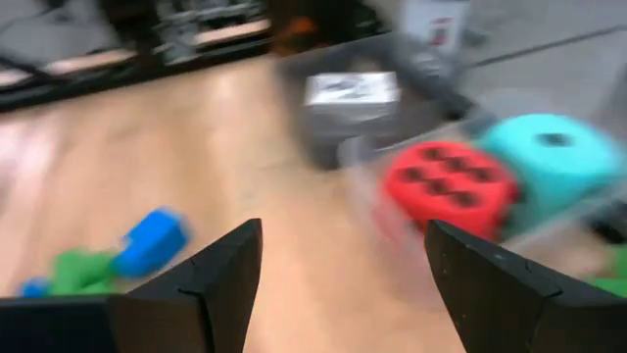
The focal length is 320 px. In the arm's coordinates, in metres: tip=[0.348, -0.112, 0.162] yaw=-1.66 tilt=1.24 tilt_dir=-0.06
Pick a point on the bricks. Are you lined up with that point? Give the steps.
Bricks: at (147, 243)
Where the gripper would land if lowered straight down: below the picture
Offset right in the picture ≈ -0.160 m
Offset up in the picture ≈ 0.094 m
Picture right, in the arm's axes = (cos(yaw), sin(yaw)) = (cos(-1.66), sin(-1.66)) = (-0.089, -0.996)
Picture up, in the arm's axes = (-sin(yaw), cos(yaw)) = (0.996, -0.089)
Move = offset right × picture right + offset up × picture up = -0.160 × (-0.089, -0.996) + 0.094 × (0.996, -0.089) = (0.108, 0.151) m
New position = tip + move = (0.348, -0.112) + (0.108, 0.151) = (0.456, 0.039) m
Length of the move = √(0.108² + 0.151²) = 0.186 m
Lined up (within 0.02 m)? 0.186 ≥ 0.02, so no
